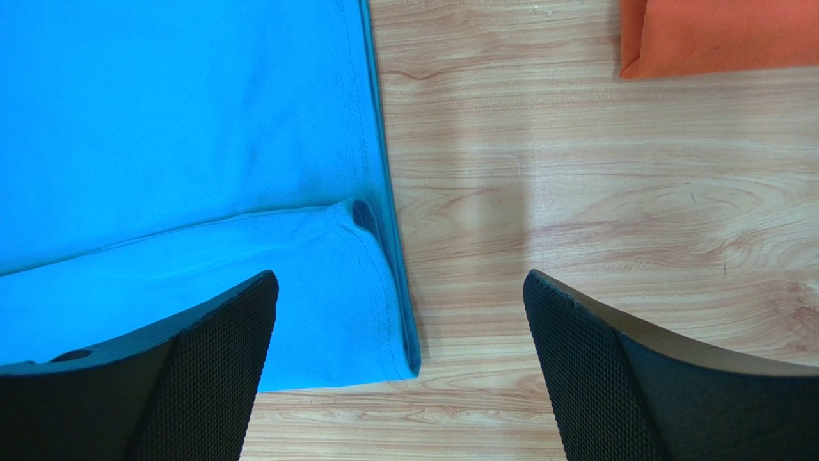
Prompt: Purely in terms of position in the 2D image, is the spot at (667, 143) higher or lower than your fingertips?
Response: Higher

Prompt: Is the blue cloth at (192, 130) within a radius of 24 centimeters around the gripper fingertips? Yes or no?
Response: Yes

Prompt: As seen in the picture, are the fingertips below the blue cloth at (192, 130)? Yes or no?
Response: Yes

